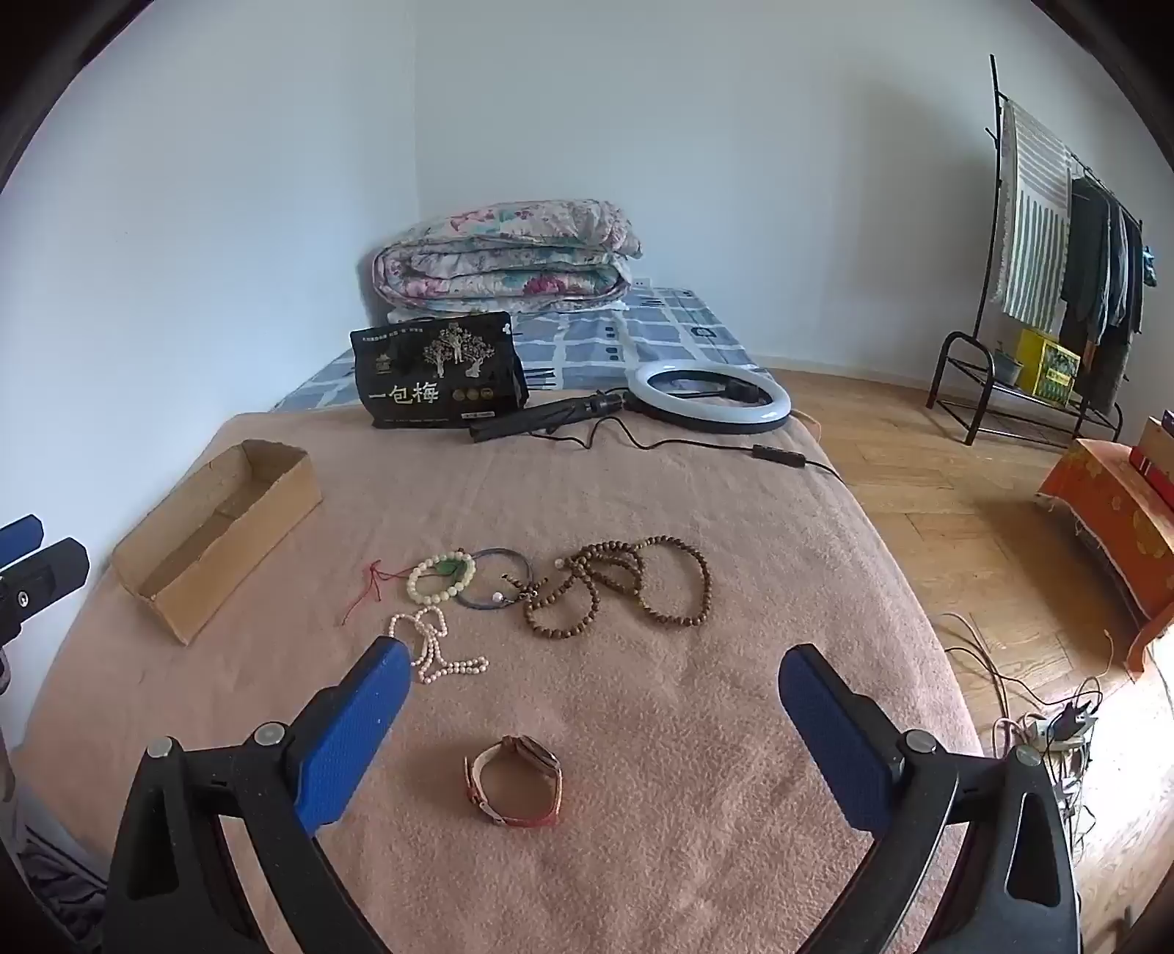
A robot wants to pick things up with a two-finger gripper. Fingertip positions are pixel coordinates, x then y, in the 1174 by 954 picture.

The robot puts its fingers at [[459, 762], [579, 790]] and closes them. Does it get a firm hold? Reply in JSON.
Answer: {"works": true}

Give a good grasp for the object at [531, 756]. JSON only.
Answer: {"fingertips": [[459, 812], [575, 761]]}

